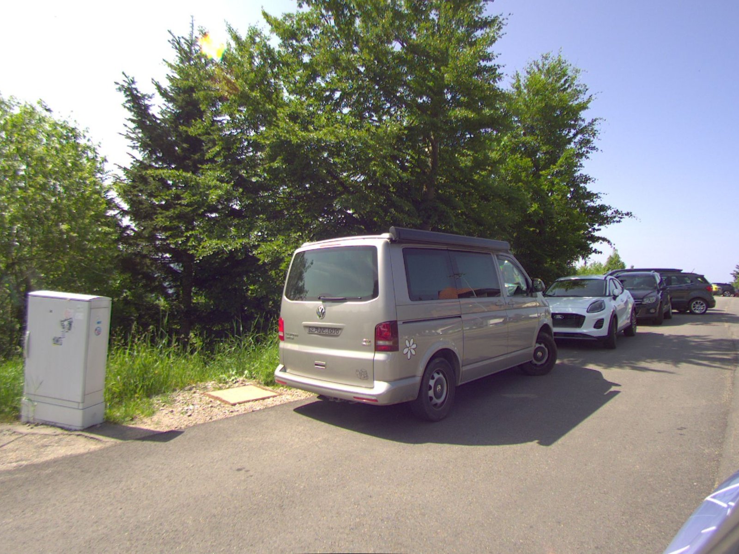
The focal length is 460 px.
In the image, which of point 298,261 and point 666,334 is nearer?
point 298,261

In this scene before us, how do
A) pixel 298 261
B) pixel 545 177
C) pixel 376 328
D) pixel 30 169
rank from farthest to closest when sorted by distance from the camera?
pixel 545 177, pixel 30 169, pixel 298 261, pixel 376 328

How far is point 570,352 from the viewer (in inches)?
366

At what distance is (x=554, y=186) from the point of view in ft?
53.1

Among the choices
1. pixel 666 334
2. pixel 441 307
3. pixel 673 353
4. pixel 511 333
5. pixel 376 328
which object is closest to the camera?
pixel 376 328

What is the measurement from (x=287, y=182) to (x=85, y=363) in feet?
22.8

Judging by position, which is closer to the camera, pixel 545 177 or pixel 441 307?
pixel 441 307

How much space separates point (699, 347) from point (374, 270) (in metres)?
8.41

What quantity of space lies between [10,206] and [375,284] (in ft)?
22.4

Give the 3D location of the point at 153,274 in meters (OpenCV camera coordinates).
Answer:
(-6.15, -0.06, 12.79)

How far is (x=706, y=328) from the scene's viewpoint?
12.7 metres

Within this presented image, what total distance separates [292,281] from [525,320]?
341 cm

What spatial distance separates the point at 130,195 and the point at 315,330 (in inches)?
337

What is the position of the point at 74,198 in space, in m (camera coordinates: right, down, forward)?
(-6.59, -1.68, 9.97)

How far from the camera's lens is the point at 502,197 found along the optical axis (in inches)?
488

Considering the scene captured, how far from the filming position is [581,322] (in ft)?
31.2

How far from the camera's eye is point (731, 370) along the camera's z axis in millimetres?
7289

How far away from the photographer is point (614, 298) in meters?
10.1

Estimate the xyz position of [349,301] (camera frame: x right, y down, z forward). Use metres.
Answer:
(-0.21, 0.24, 4.67)

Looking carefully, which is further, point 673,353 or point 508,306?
point 673,353

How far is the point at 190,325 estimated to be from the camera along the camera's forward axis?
13.7 meters

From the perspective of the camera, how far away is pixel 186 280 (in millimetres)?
12529

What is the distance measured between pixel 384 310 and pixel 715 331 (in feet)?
37.4
